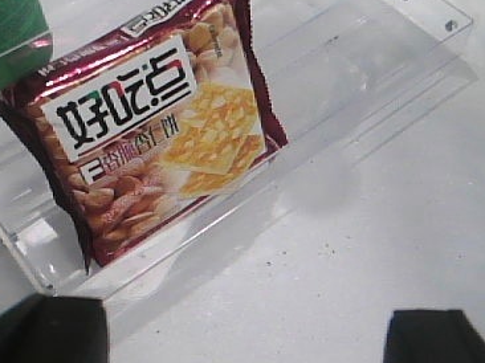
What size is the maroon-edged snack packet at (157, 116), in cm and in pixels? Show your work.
Actual size ~ 13.4 cm
Endpoints: (48, 180), (255, 60)
Size in pixels = sqrt((255 - 48)**2 + (180 - 60)**2) = 239 px
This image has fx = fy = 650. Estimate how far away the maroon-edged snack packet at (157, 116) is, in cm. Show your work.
Distance from the camera = focal length * actual size / size in pixels = 650 * 13.4 / 239 = 36.4 cm
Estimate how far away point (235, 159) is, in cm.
39.9
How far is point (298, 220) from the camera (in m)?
0.416
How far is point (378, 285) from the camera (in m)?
0.390
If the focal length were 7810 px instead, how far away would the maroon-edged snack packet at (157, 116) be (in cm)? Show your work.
Distance from the camera = focal length * actual size / size in pixels = 7810 * 13.4 / 239 = 437.9 cm
